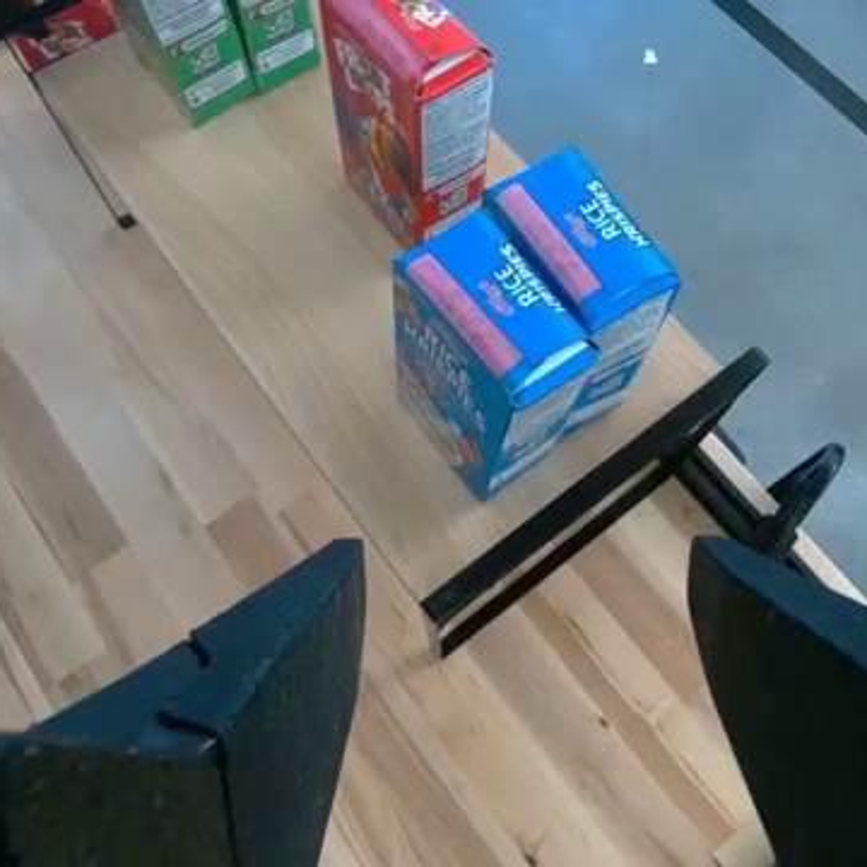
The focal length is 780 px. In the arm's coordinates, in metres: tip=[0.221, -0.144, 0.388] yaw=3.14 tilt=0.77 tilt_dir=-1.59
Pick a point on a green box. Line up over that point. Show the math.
Green box: pixel (280, 37)
Where the gripper would land: (470, 724)
Offset right in the picture ≈ -0.110 m
Offset up in the picture ≈ 0.348 m
Picture right, in the arm's axes = (cos(yaw), sin(yaw)) = (cos(3.14), sin(3.14)) = (-1.000, 0.002)
Picture up, in the arm's axes = (-sin(yaw), cos(yaw)) = (-0.002, -1.000)
Move = offset right × picture right + offset up × picture up = -0.110 × (-1.000, 0.002) + 0.348 × (-0.002, -1.000) = (0.109, -0.348) m
Goal = tip + move = (0.221, -0.144) + (0.109, -0.348) = (0.330, -0.492) m
Length of the move = √(0.109² + (-0.348)²) = 0.365 m
Lined up before the move (within 0.02 m)? 0.365 ≥ 0.02, so no
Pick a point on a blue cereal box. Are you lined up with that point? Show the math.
Blue cereal box: pixel (492, 350)
Where the gripper would land: (470, 724)
Offset right in the picture ≈ 0.001 m
Offset up in the picture ≈ 0.105 m
Picture right, in the arm's axes = (cos(yaw), sin(yaw)) = (cos(3.14), sin(3.14)) = (-1.000, 0.002)
Picture up, in the arm's axes = (-sin(yaw), cos(yaw)) = (-0.002, -1.000)
Move = offset right × picture right + offset up × picture up = 0.001 × (-1.000, 0.002) + 0.105 × (-0.002, -1.000) = (-0.001, -0.105) m
Goal = tip + move = (0.221, -0.144) + (-0.001, -0.105) = (0.220, -0.249) m
Length of the move = √((-0.001)² + (-0.105)²) = 0.105 m
Lined up (within 0.02 m)? 0.105 ≥ 0.02, so no
